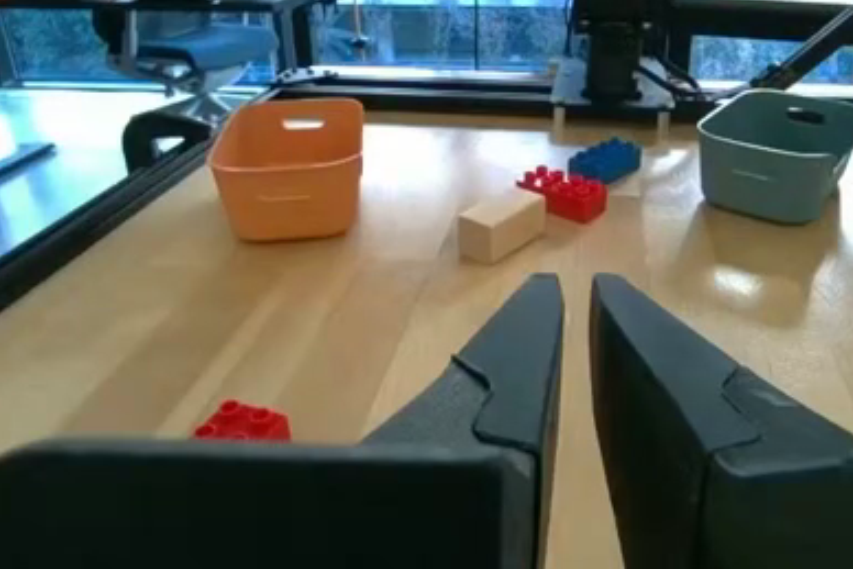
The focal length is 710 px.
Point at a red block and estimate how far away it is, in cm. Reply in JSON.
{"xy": [242, 420], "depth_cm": 31.0}
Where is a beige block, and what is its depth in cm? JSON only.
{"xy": [500, 222], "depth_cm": 47.5}
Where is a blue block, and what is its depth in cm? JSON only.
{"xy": [607, 161], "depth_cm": 60.7}
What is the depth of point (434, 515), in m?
0.04
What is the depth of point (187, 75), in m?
3.04
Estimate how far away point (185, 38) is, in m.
2.98
